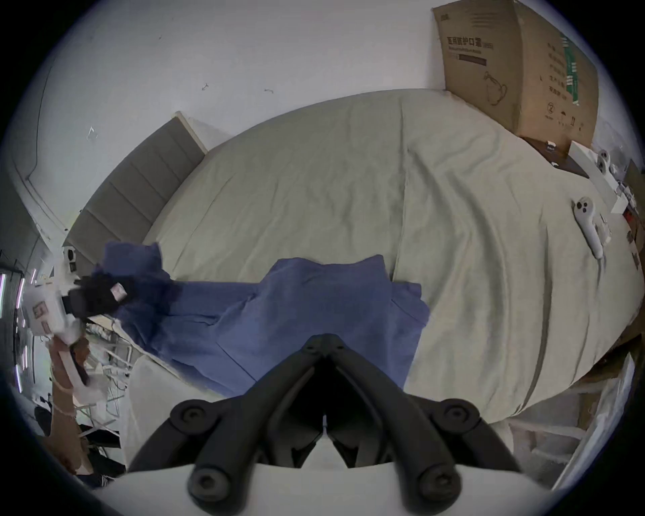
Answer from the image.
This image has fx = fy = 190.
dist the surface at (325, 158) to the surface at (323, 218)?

19.5 cm.

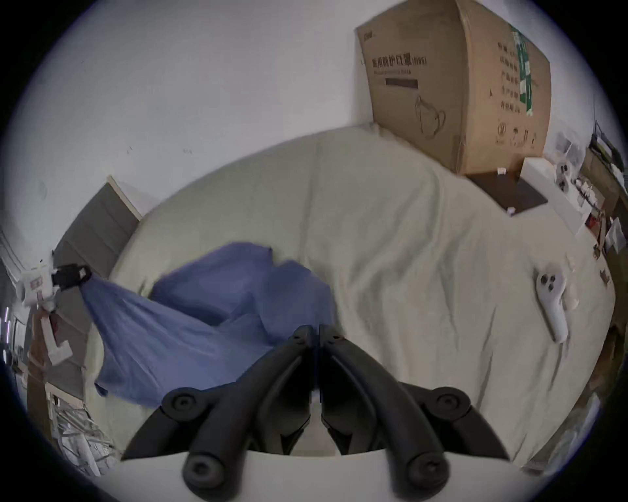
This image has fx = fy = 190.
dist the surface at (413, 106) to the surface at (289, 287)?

62.5 cm.

